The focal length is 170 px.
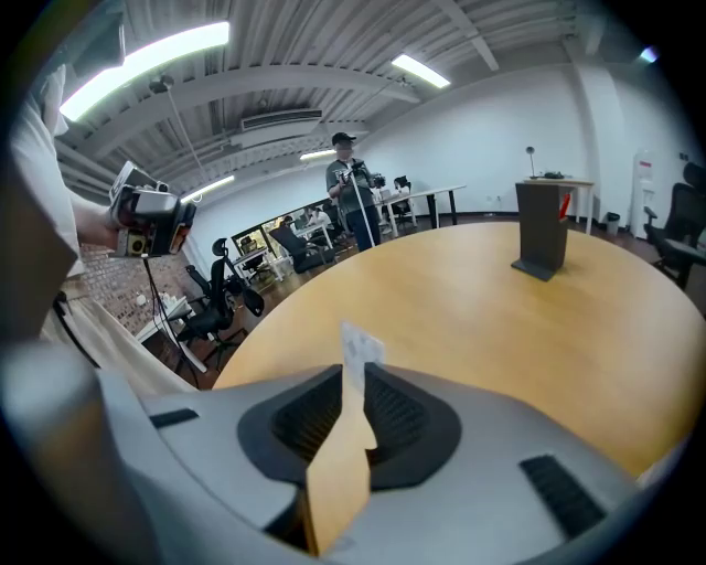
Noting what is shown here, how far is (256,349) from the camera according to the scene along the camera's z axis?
1.036 ft

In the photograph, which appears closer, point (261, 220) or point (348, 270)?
point (348, 270)

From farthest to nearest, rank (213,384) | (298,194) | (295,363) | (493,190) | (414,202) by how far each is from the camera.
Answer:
(298,194) > (414,202) > (493,190) > (213,384) > (295,363)

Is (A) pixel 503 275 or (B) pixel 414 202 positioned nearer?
(A) pixel 503 275

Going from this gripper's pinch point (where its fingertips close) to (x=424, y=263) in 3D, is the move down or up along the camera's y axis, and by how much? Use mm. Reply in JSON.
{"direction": "up", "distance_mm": 98}

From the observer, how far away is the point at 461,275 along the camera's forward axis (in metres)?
0.30

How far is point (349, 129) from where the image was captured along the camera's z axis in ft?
10.95

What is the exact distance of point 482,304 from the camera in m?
0.22

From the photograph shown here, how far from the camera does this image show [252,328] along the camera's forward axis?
2025 mm

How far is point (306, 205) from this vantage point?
4849mm

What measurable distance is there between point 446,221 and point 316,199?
382.0cm

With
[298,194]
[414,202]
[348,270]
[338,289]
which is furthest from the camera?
[298,194]

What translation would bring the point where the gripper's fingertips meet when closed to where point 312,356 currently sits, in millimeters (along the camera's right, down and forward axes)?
(-56, 71, 146)

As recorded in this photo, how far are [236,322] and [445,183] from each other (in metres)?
4.88

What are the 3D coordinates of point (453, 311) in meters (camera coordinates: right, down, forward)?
(0.158, 0.048, 0.232)

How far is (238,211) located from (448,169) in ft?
17.67

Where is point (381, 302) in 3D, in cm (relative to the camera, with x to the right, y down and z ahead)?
(5.8, 4.3, 32.2)

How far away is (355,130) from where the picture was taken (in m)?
3.43

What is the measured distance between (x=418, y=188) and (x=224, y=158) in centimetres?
428.5

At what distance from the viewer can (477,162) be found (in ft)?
7.65

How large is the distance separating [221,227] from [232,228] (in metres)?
0.32

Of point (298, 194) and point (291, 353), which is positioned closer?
point (291, 353)

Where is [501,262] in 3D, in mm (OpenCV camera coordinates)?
(320, -40, 284)

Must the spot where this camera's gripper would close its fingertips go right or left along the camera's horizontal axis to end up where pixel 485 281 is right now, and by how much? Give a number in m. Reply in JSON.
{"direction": "right", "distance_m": 0.253}

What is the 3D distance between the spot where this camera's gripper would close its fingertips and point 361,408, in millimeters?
101

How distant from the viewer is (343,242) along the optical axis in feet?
14.87

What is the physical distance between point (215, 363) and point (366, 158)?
572.7 centimetres
